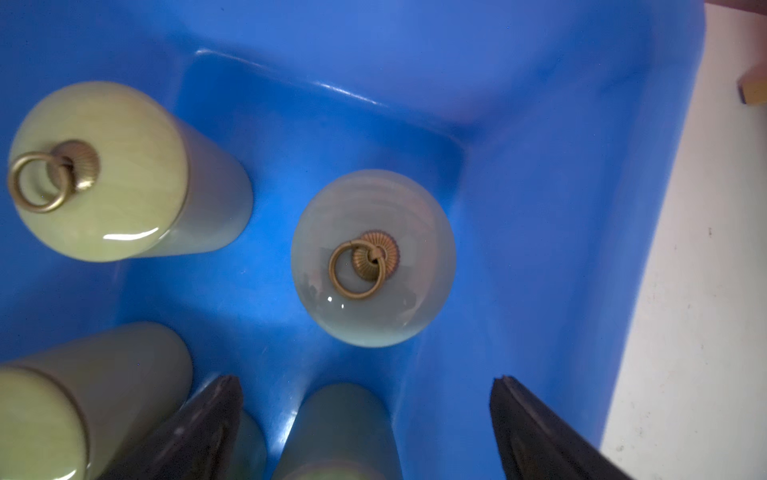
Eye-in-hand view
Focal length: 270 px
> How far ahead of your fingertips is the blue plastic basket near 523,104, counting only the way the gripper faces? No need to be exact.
Something like 12 centimeters.
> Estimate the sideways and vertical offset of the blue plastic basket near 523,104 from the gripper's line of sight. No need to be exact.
Jog 9 centimeters to the right and 8 centimeters up.
